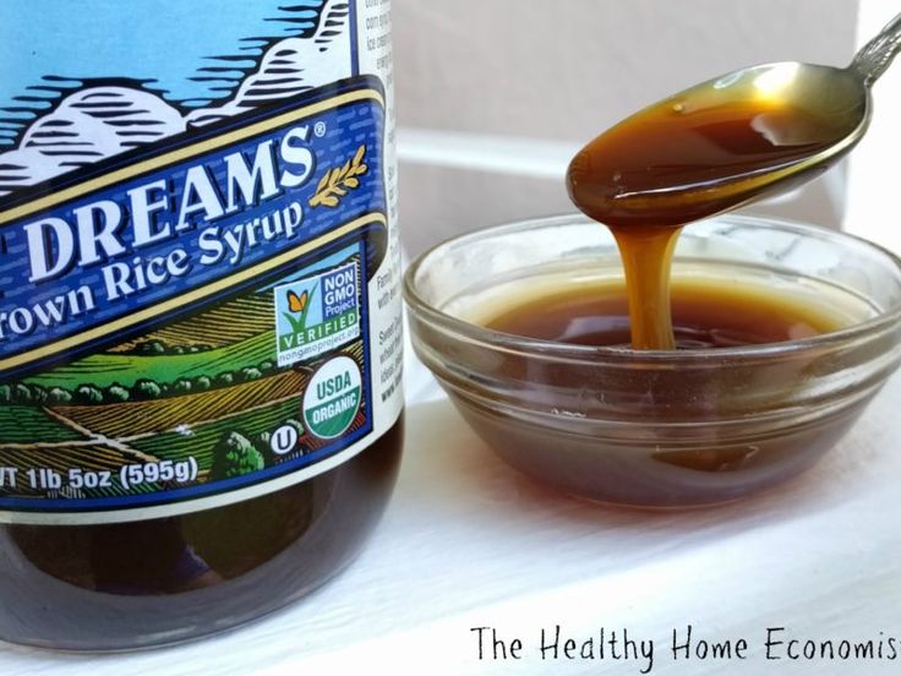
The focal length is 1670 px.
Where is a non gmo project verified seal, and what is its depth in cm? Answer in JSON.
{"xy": [317, 314], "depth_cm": 23.9}
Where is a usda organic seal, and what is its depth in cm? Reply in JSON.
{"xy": [333, 398], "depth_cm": 24.4}
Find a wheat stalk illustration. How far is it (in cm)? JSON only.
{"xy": [339, 181], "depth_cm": 24.0}
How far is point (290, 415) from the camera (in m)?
0.24
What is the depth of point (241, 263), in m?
0.23
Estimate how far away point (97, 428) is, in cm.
22.7
